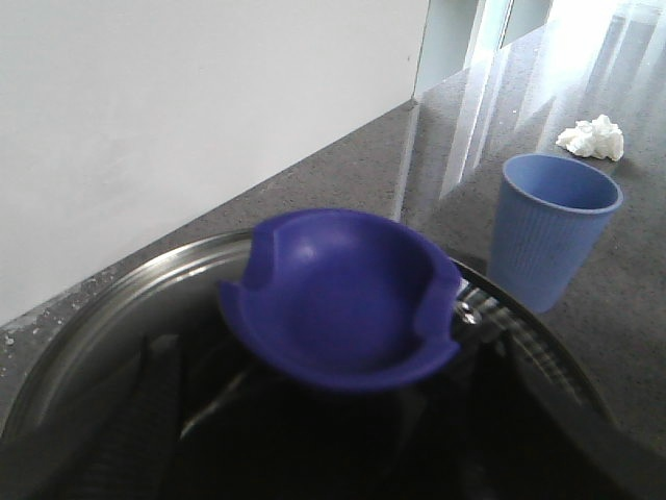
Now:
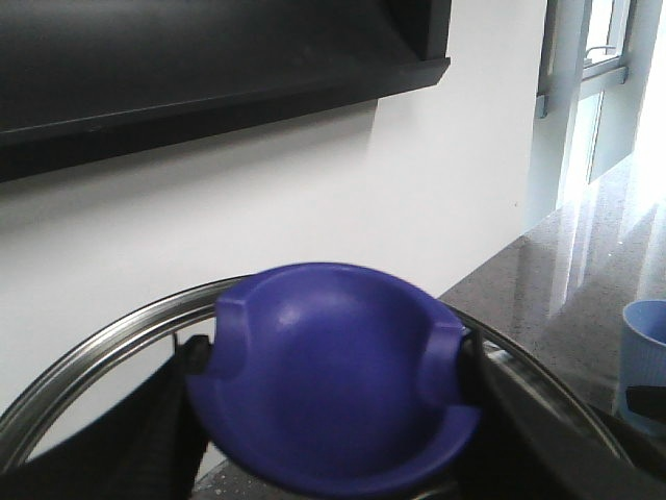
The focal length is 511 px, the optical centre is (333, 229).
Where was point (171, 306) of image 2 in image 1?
moved
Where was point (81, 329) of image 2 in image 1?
out of view
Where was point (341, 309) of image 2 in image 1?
moved
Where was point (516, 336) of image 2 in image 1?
[390, 202]
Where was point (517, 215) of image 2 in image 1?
[412, 70]
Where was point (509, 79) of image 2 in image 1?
out of view
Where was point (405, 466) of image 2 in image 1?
on the gripper
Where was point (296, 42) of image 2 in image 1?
out of view
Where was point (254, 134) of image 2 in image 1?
out of view
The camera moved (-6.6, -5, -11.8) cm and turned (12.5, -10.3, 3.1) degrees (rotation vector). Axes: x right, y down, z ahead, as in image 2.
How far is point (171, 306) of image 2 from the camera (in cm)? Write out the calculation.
Match in image 1: it moved, so can't triangulate
Estimated depth ≈ 17.2 cm
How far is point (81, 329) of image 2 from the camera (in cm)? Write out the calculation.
Match in image 1: out of view, so can't triangulate
Estimated depth ≈ 32.5 cm
